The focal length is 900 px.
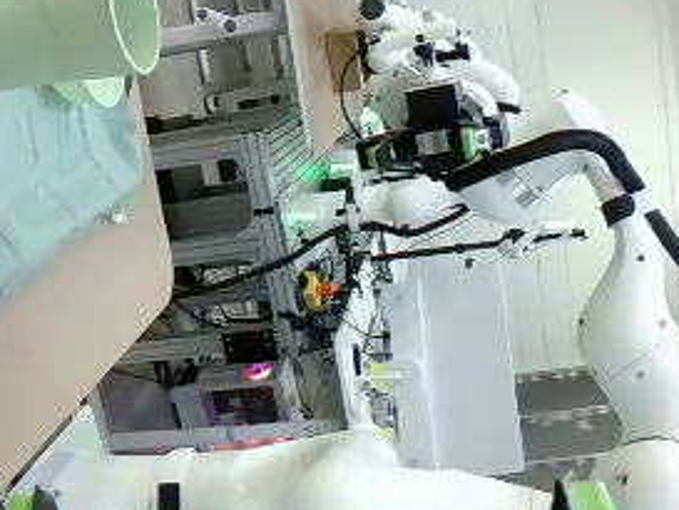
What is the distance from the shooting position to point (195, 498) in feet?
3.040

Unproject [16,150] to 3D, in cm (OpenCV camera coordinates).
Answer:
(-27.0, -8.6, 71.6)

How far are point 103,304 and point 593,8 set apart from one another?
4.544m

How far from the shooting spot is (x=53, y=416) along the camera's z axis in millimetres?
747

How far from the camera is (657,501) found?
2.967 ft

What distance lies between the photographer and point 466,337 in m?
2.697

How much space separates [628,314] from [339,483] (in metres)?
0.379

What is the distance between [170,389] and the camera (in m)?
3.366

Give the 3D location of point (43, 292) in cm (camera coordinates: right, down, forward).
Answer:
(-25.8, 3.3, 75.8)

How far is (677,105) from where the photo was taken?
4.976 m

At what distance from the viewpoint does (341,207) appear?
260.2 centimetres

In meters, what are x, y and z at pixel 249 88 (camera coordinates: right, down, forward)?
(-0.471, -0.870, 4.647)

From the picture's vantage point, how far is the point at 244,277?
2.446m

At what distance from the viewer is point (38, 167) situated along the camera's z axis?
75.0 centimetres
